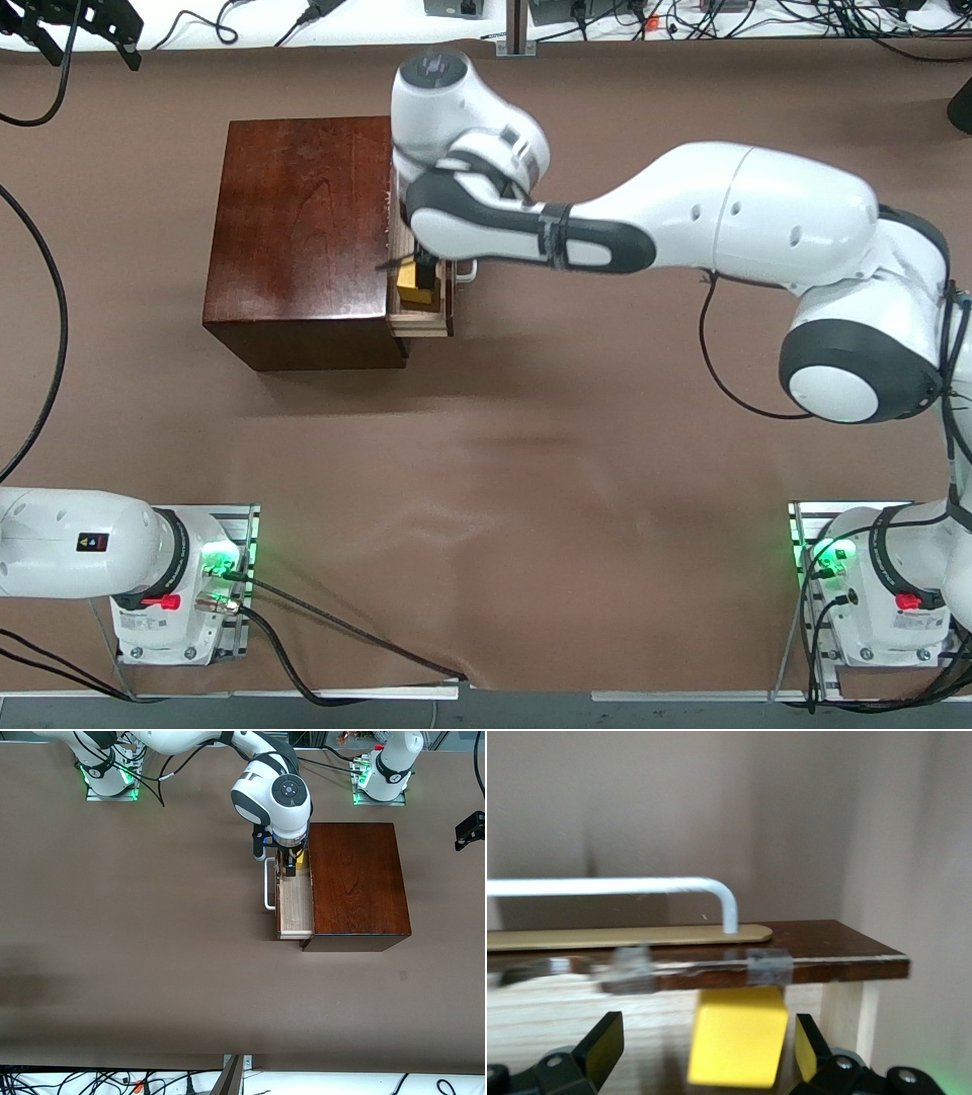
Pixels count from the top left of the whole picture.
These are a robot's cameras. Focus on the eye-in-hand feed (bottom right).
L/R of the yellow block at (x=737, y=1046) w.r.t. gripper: right
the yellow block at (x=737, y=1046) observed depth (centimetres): 17
